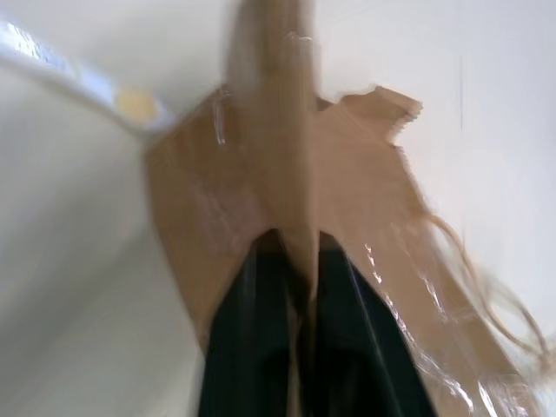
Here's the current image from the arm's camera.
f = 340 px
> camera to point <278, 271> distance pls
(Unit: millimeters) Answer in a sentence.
From the lens, point <278, 271> is about 66 mm away.
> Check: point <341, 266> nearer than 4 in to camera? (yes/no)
yes
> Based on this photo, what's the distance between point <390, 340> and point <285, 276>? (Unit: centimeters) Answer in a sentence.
Going straight from point <390, 340> to point <285, 276> covers 2.2 cm.
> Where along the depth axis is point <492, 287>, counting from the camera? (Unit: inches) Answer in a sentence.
From the lens, point <492, 287> is about 8.7 in away.
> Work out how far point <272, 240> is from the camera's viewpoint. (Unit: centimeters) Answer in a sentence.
In this image, the depth of point <272, 240> is roughly 7.4 cm.
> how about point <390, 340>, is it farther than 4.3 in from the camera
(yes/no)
no
